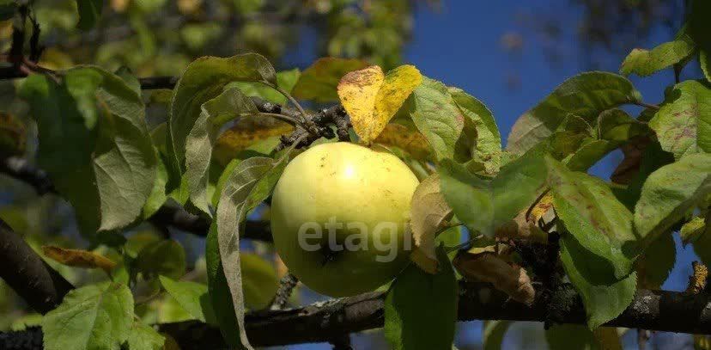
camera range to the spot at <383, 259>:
563 mm
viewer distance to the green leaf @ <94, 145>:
554 mm
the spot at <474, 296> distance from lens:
599 mm
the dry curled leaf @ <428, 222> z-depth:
531 mm
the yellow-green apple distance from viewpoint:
554 mm
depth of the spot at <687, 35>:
612 mm
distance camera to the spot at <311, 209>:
554 mm
